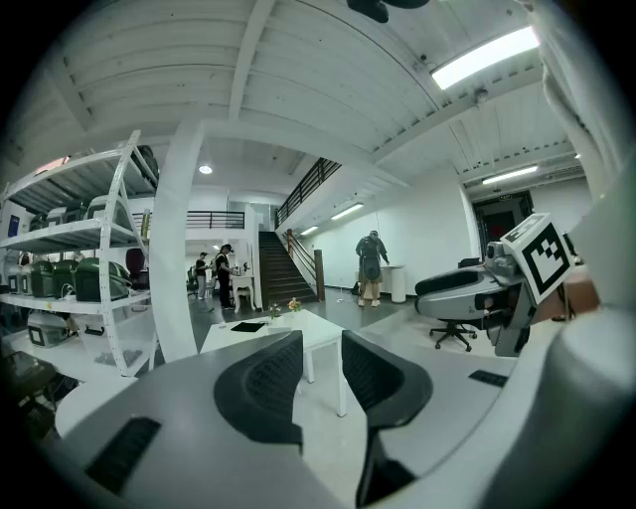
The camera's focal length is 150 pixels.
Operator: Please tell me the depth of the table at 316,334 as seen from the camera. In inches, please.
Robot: 32.3 in
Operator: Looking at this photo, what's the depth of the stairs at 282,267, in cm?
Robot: 442.8 cm
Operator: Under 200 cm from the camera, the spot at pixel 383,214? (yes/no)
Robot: no
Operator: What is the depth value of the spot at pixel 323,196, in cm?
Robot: 346.1 cm
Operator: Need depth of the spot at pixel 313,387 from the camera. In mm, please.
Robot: 1157 mm
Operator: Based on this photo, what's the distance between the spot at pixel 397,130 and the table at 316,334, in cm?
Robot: 255.4 cm
